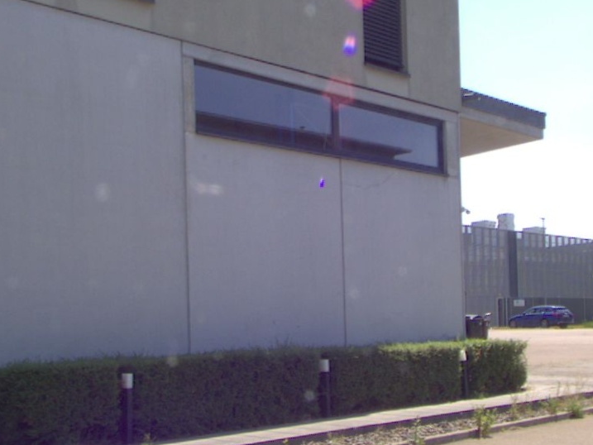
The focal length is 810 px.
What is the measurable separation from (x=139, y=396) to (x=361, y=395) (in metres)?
3.41

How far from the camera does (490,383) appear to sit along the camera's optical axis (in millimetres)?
12859

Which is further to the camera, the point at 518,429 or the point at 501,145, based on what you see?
the point at 501,145

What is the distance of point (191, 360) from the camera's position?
9.00 meters

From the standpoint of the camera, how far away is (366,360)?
10.9m

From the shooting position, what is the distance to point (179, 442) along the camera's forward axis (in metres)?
8.46

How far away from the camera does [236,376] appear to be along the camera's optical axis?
939 centimetres

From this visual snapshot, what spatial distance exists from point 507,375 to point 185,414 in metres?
6.36

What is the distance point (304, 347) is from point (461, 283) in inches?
199

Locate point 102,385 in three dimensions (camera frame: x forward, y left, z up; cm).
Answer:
(821, 201, -161)

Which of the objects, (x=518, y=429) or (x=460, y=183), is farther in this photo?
(x=460, y=183)

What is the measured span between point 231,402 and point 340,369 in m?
1.83

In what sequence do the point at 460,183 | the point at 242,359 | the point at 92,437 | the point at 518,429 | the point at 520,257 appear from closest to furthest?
the point at 92,437
the point at 242,359
the point at 518,429
the point at 460,183
the point at 520,257

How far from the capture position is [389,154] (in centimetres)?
1567

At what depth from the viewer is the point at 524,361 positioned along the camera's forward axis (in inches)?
527

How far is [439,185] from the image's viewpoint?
47.0 ft

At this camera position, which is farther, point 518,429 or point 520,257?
point 520,257

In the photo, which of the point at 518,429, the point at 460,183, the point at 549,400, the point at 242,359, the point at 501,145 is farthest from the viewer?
the point at 501,145

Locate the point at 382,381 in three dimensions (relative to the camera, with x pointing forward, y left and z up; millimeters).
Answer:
(11043, -1184, -2105)

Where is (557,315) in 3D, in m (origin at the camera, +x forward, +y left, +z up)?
(51.72, -16.62, -5.73)

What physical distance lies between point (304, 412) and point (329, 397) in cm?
41

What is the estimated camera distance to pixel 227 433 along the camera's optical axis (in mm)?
9058

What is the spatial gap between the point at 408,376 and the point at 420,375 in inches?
11.7
